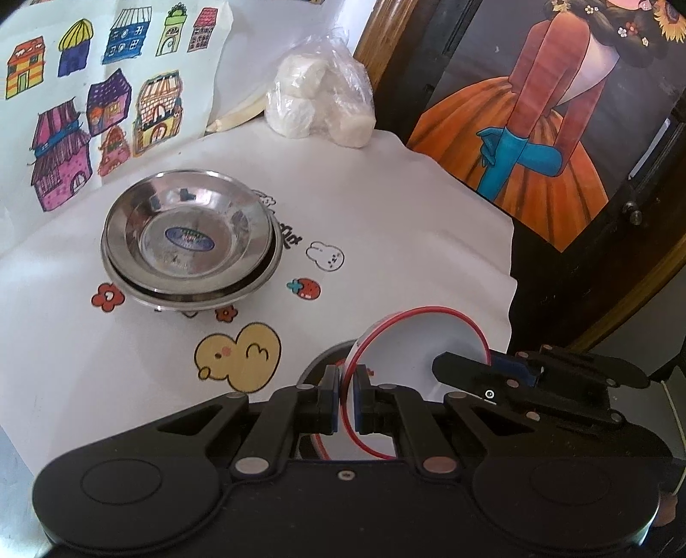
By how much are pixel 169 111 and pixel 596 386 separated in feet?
1.66

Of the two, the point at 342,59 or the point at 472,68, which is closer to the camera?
the point at 342,59

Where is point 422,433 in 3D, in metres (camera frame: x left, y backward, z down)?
(-0.019, -0.072, 0.034)

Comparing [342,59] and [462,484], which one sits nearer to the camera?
[462,484]

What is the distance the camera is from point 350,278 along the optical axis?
33.3 cm

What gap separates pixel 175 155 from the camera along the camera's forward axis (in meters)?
0.35

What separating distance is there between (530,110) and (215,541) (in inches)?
37.87

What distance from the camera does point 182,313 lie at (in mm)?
238

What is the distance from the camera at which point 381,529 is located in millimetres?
43

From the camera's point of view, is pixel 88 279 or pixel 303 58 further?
pixel 303 58

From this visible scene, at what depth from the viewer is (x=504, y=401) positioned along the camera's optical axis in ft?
0.47

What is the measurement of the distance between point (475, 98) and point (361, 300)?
28.89 inches

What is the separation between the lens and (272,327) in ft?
0.86

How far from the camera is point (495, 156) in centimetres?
77.9

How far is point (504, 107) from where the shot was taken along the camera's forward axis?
67.8cm

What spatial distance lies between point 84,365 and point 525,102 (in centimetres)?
99.3

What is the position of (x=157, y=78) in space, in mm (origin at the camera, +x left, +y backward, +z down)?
(221, -263, -255)
